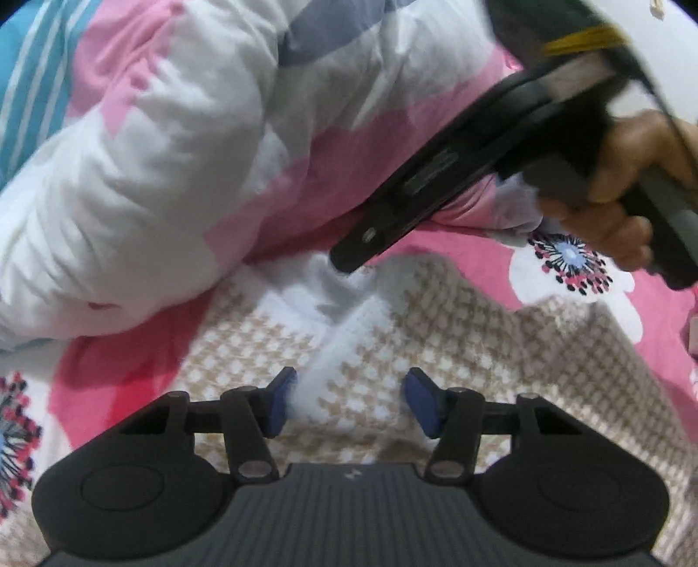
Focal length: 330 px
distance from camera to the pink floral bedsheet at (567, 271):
0.28 meters
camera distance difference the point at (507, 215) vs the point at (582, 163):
0.19 meters
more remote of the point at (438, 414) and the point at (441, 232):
the point at (441, 232)
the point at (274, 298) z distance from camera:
0.19 meters
